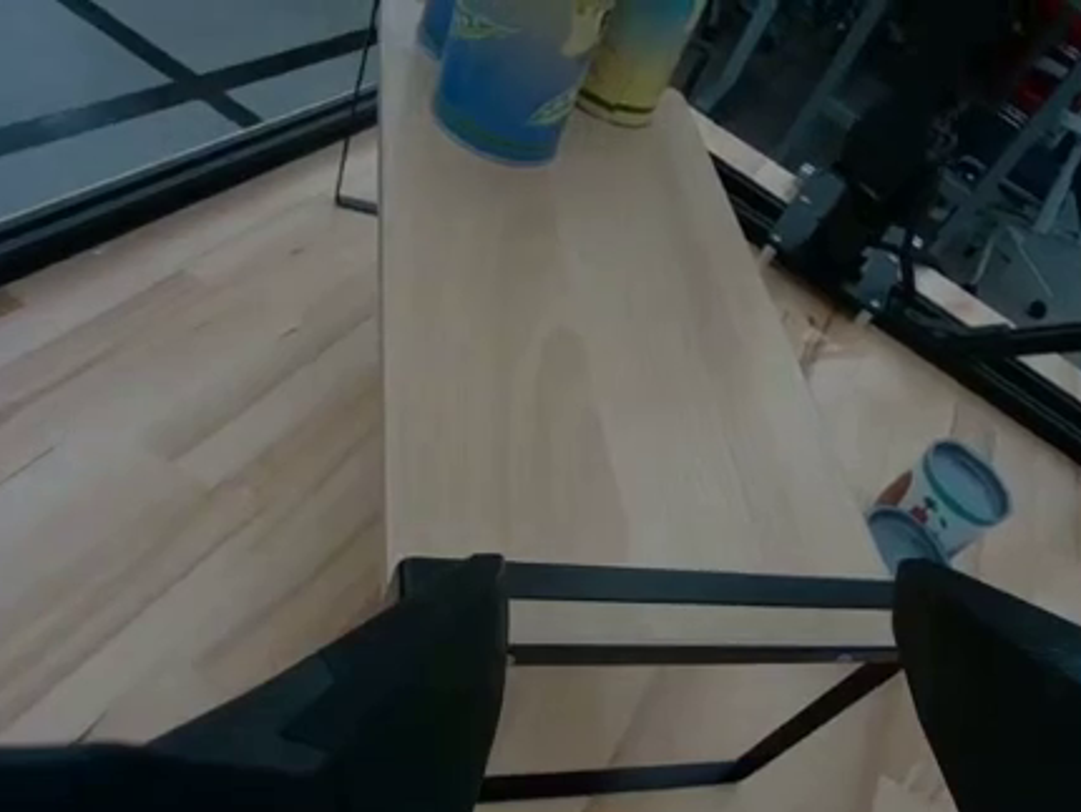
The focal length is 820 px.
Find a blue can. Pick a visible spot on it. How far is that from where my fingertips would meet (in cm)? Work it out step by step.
Where the fingertips would meet: at (716, 603), depth ≈ 11.0 cm
Blue can: at (521, 41), depth ≈ 35.4 cm
Ahead = object depth - fingertip depth = 35.4 - 11.0 = 24.4 cm
Right of the fingertips ≈ -6.2 cm
Down from the fingertips ≈ -20.3 cm
Total distance = √(ahead² + right² + down²) = √(24.4² + (-6.2)² + (-20.3)²) = 32.3 cm
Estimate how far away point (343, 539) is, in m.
0.399
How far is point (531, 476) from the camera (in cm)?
28.1
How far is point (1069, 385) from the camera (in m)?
0.851
